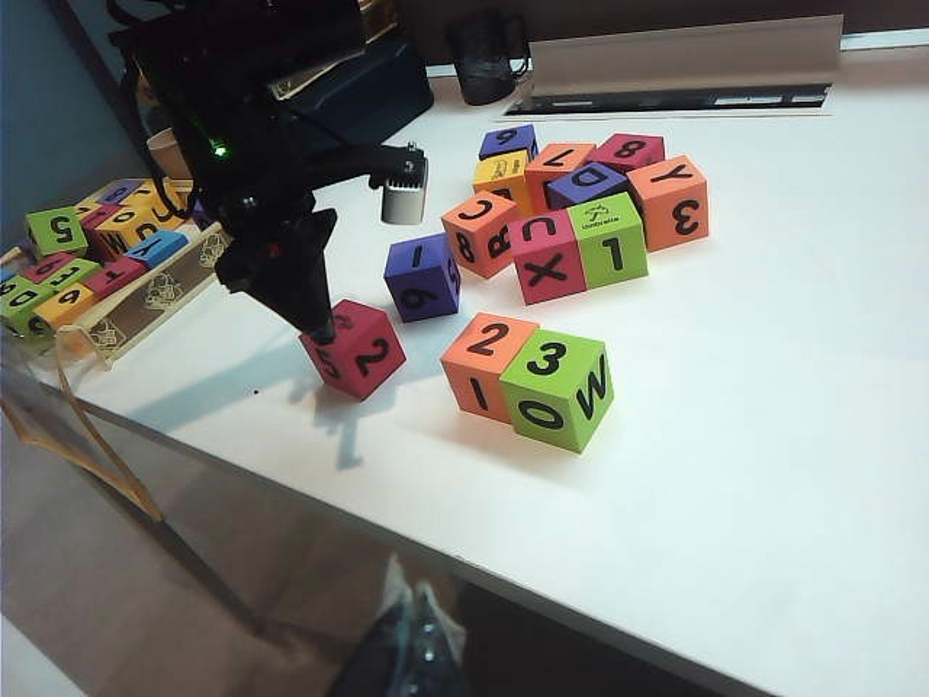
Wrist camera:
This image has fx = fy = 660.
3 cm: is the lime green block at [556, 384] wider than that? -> Yes
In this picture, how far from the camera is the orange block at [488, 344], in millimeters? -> 433 mm
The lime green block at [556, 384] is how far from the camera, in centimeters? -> 38.9 cm
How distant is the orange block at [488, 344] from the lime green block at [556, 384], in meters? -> 0.063 m
